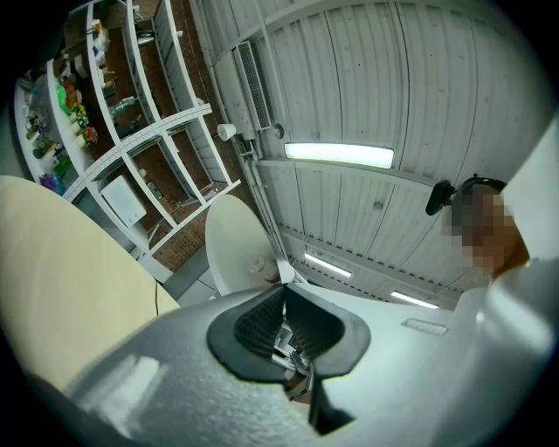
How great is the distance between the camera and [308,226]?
2.96 meters

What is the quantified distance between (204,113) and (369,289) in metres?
4.89

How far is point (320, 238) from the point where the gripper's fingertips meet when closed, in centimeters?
300.9

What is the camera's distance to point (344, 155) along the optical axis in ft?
3.83

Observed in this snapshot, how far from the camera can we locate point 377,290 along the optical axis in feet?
9.23

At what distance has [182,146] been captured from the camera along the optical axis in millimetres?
1463

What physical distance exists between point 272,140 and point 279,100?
0.76 meters

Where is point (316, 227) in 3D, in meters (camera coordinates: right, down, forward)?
(0.782, 0.141, 2.798)

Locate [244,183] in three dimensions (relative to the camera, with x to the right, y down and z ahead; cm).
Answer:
(-72.2, -75.9, 258.2)

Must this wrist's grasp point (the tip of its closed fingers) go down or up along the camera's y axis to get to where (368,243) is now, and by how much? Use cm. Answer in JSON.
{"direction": "down", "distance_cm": 35.3}

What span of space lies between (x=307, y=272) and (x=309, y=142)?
4183 mm

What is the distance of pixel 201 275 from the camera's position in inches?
66.33

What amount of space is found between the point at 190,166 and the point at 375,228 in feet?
9.90

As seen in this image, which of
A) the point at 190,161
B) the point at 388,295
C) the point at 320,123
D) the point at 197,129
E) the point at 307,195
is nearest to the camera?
the point at 197,129

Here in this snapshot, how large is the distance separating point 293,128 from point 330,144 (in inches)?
30.97

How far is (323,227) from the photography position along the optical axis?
8.719ft

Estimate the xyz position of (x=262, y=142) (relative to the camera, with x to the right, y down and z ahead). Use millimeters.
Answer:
(-323, -1404, 2150)

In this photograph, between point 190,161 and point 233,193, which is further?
point 233,193

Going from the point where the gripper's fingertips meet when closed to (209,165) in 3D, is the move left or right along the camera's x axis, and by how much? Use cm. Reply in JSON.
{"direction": "left", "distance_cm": 103.5}

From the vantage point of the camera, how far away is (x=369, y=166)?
125.9 centimetres

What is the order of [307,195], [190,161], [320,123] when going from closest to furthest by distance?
[320,123], [190,161], [307,195]

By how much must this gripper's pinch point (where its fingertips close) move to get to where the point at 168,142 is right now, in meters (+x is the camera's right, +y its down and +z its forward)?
(-1.076, -0.799, 0.806)

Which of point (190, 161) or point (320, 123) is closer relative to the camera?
point (320, 123)

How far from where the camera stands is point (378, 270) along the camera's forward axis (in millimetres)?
2173

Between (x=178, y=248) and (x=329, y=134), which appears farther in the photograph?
(x=178, y=248)

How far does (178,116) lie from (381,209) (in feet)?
8.68

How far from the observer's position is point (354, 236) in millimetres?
2261
